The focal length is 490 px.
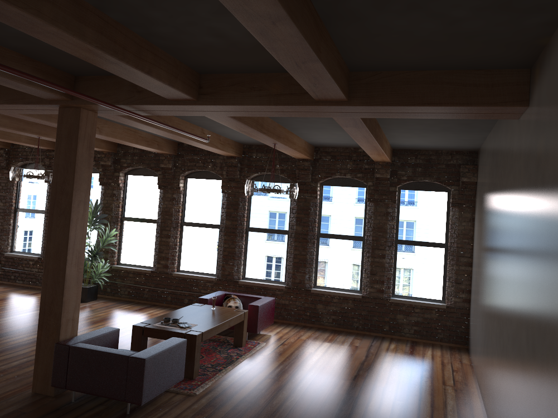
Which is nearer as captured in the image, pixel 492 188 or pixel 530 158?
pixel 530 158

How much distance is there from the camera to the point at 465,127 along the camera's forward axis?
6466 mm

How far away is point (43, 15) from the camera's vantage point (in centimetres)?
284

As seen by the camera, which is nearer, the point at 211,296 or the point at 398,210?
the point at 211,296

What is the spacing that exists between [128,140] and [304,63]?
6023mm

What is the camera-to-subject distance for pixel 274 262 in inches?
386

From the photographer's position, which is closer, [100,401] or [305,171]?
[100,401]

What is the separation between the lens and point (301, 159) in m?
9.29

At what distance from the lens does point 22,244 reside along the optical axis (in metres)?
11.7

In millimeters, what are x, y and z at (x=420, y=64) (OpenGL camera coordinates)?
(1156, 1180, -3987)

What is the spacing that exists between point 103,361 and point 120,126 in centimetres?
457

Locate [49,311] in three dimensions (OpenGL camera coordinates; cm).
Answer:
(-245, -110, -535)

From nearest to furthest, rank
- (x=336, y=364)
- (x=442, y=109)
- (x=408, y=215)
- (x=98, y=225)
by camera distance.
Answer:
1. (x=442, y=109)
2. (x=336, y=364)
3. (x=408, y=215)
4. (x=98, y=225)

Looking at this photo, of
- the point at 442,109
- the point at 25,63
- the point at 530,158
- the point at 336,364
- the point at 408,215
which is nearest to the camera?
the point at 530,158

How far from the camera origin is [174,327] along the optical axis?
250 inches

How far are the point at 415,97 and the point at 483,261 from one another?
3.49m

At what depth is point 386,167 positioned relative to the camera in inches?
347

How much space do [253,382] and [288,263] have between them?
3.63 meters

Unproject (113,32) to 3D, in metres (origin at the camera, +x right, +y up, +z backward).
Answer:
(-1.18, 1.26, -3.46)

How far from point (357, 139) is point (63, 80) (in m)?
3.54

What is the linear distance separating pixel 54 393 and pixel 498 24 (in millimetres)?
5356

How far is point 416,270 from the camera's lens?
9.00 metres

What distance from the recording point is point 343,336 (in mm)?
8791
